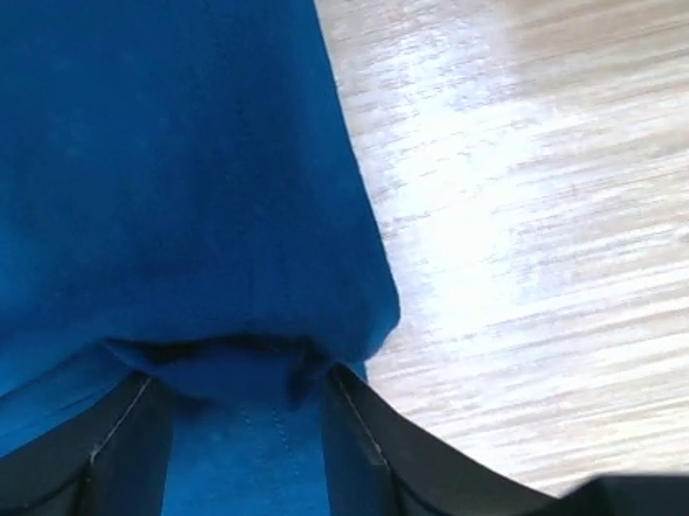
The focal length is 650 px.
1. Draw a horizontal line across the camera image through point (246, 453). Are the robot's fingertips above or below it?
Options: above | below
above
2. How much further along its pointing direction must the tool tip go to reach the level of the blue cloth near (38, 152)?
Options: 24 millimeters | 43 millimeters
24 millimeters
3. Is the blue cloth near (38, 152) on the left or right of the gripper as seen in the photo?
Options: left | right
left
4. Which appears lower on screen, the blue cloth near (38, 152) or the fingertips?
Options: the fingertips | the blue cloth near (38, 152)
the fingertips
